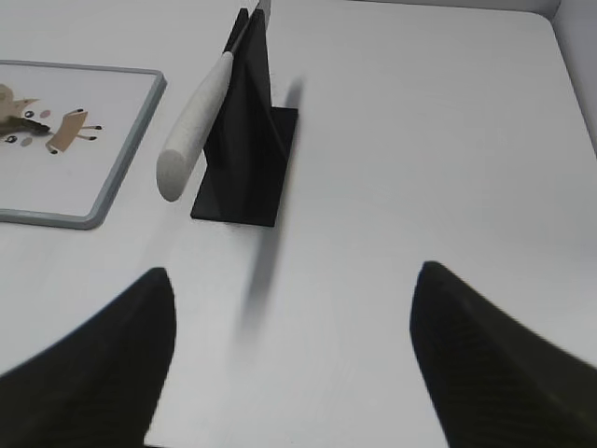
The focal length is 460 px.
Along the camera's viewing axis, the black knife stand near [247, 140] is 40 centimetres out.
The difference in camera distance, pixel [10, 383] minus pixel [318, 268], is -32 centimetres.
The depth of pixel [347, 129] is 49 centimetres.
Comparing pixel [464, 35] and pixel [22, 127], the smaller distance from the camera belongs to pixel [22, 127].
